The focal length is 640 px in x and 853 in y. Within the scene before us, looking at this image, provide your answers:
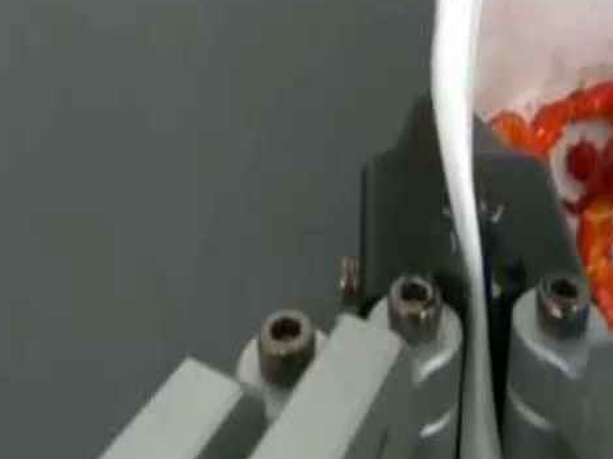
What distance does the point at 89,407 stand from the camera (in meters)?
0.20

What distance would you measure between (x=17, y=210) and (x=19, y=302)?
0.086ft

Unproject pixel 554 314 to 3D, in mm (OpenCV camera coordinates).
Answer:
(37, 10, 94)

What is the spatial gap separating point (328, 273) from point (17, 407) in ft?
0.32

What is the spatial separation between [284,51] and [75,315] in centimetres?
10.8

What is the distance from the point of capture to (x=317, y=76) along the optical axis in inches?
10.07

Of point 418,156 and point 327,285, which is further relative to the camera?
point 327,285

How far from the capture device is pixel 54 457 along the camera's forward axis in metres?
0.20

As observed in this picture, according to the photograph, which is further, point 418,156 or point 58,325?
point 58,325

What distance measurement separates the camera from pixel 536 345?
0.09 m

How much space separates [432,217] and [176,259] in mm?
126

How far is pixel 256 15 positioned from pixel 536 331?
197mm

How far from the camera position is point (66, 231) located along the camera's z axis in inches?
8.87

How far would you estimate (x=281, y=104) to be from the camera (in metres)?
0.25

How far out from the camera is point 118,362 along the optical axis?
0.21 meters

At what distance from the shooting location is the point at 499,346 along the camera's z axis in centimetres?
10.6

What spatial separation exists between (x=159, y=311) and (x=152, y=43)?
8.7 centimetres

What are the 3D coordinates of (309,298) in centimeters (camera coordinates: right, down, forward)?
(0.2, 1.7, 21.9)

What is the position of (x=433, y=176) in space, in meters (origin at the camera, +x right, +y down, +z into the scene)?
(0.025, -0.008, 0.125)

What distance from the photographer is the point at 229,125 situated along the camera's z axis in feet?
0.80
